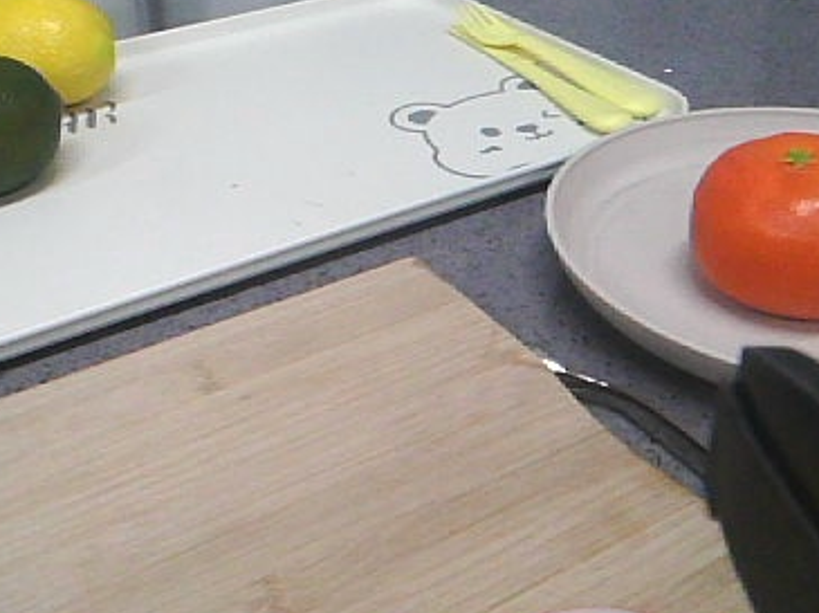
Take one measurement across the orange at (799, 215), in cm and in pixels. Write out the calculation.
Real size ≈ 6.6 cm
Opposite edges: (799, 133), (799, 317)
Apparent size = 317 - 133 = 184 px
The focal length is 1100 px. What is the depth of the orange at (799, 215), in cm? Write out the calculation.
Depth = focal length × real size / apparent size = 1100 × 6.6 / 184 = 39.5 cm
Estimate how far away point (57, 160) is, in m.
0.518
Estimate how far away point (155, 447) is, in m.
0.325
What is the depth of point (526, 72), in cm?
59.1
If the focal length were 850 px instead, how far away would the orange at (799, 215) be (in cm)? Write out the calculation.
Depth = focal length × real size / apparent size = 850 × 6.6 / 184 = 30.5 cm
